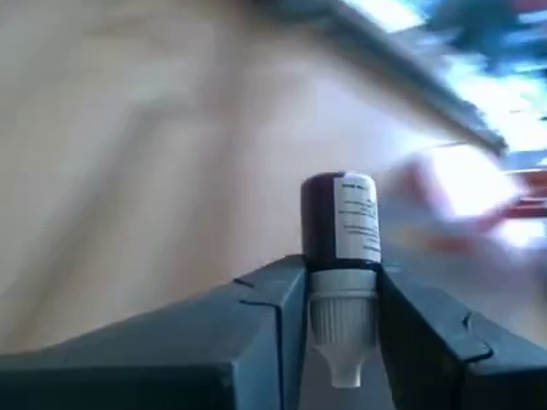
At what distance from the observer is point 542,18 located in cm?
193.1

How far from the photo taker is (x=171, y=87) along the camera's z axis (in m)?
0.293

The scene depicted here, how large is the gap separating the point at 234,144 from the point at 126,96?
7.3 cm

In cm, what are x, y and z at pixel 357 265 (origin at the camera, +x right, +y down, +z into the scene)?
(1.9, 1.3, 9.6)

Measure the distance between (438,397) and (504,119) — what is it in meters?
0.575

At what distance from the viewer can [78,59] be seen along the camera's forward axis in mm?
266

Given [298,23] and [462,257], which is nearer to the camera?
[462,257]

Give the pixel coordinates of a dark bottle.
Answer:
[341, 231]

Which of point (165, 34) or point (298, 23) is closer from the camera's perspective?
point (165, 34)

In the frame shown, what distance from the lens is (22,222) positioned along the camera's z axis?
0.647 feet

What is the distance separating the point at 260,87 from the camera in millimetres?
343

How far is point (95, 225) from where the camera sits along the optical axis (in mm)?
213

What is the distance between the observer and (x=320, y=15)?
0.461 metres

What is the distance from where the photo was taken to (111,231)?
215 mm

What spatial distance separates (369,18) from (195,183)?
0.349 m

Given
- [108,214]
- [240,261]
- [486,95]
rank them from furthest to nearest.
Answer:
[486,95], [240,261], [108,214]

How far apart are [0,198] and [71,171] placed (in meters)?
0.034

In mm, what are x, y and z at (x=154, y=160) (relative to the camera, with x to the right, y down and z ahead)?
(-67, -25, 252)
